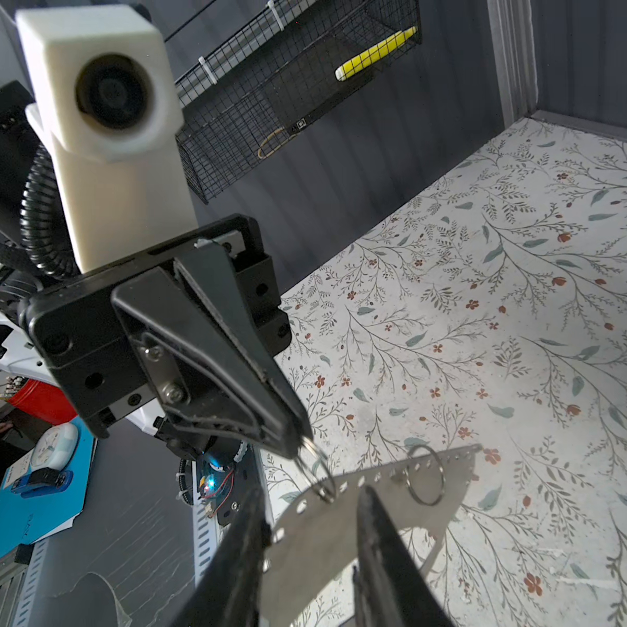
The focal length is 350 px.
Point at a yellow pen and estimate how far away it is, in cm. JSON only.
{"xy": [394, 40], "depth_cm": 45.6}
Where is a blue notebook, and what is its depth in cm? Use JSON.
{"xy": [24, 519], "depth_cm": 71.5}
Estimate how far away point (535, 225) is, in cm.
52.3
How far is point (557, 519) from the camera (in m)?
0.321
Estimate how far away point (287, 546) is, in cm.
10.1
